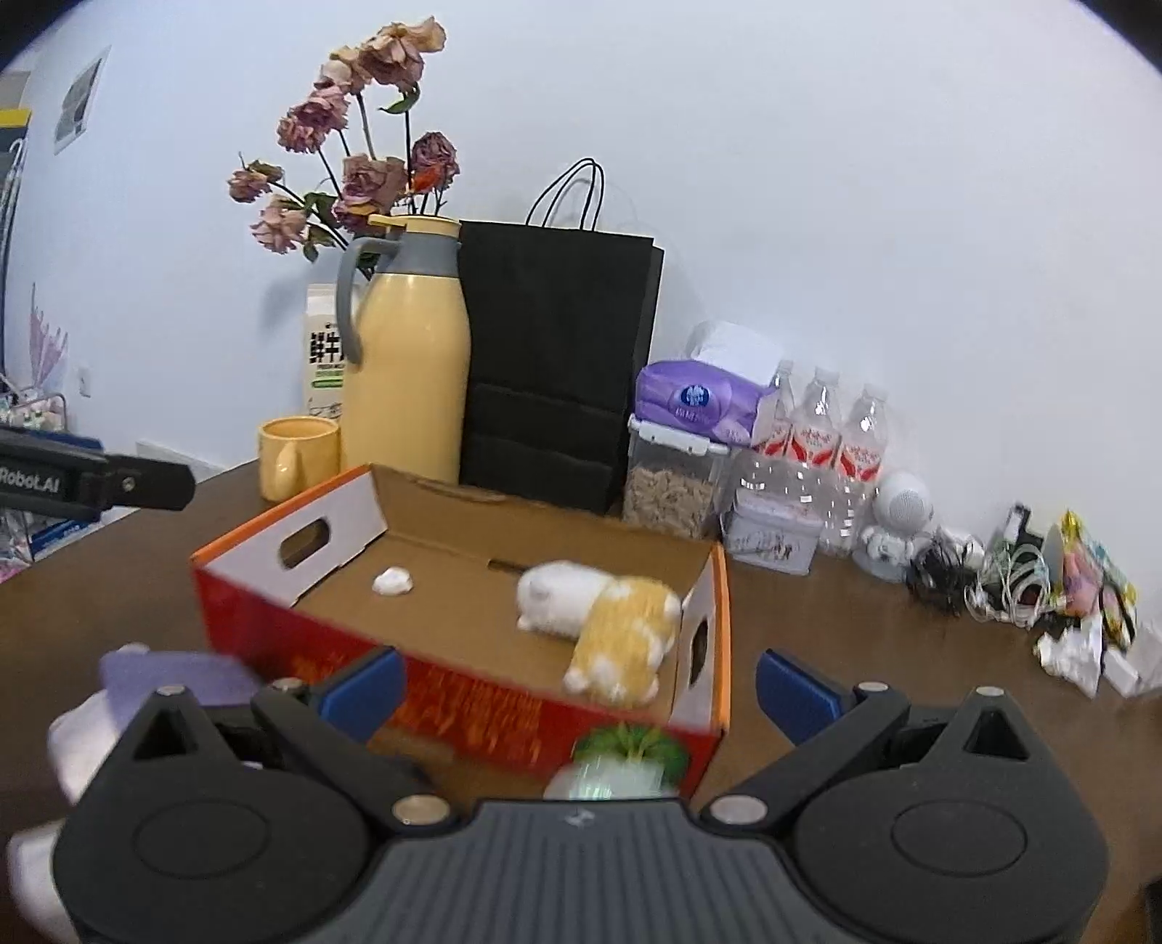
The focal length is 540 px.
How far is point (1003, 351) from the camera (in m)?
0.53
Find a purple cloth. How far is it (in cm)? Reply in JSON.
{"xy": [131, 677], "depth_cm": 21.5}
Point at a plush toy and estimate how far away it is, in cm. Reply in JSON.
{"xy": [631, 627], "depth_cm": 33.5}
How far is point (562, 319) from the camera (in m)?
0.58
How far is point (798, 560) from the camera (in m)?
0.57
